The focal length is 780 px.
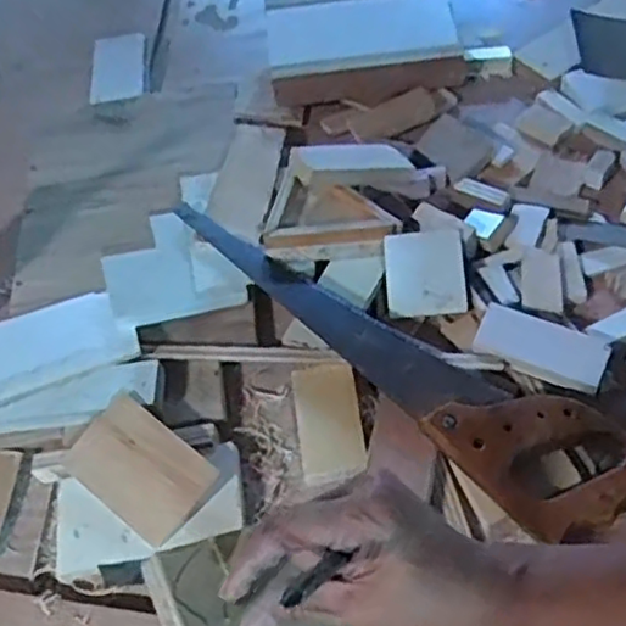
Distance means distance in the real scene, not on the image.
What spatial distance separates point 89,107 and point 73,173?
108 mm

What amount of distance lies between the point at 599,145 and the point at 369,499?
0.583m

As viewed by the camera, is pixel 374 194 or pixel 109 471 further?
pixel 374 194

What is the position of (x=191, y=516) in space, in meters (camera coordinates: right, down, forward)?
(-0.089, 0.150, 0.567)

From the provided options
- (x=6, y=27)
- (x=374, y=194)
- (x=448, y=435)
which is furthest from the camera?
(x=6, y=27)

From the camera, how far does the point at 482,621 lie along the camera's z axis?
0.313 metres

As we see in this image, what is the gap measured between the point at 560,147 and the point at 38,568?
0.614m

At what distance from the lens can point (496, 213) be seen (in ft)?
2.308

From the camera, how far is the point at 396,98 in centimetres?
83.6

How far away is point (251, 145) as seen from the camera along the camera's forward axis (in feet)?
2.731

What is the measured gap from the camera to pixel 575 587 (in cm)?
32.0

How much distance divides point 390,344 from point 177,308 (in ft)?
0.624

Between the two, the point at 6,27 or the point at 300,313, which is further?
the point at 6,27

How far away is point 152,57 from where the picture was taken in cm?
98.2

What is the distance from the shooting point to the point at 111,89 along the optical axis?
92.8 cm

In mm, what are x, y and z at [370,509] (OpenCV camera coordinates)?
(23, 78, 302)

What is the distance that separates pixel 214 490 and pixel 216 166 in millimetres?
359

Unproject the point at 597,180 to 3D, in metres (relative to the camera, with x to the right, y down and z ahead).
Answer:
(0.271, -0.125, 0.750)

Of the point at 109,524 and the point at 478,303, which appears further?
the point at 478,303

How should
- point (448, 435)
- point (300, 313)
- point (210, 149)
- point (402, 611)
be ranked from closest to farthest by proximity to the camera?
point (402, 611)
point (448, 435)
point (300, 313)
point (210, 149)

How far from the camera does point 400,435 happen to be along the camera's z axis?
1.947ft

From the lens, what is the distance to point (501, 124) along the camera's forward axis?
823 mm

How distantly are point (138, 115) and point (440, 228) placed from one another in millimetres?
388
